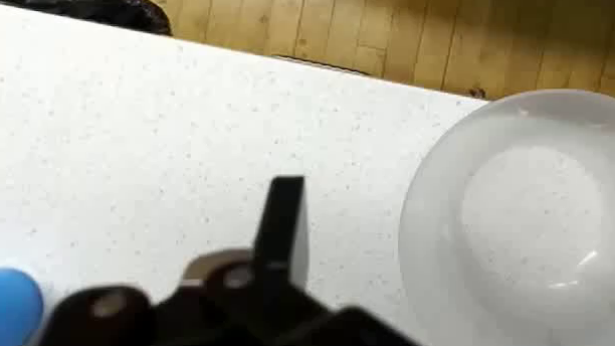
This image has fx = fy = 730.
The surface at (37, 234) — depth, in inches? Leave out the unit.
23

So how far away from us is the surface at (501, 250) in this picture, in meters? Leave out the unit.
0.55

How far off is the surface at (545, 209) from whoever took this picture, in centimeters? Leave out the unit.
54

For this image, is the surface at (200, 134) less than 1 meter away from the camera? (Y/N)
Y.

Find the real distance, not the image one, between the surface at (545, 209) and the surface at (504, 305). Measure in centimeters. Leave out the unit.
8

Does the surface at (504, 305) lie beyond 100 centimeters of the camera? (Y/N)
N.

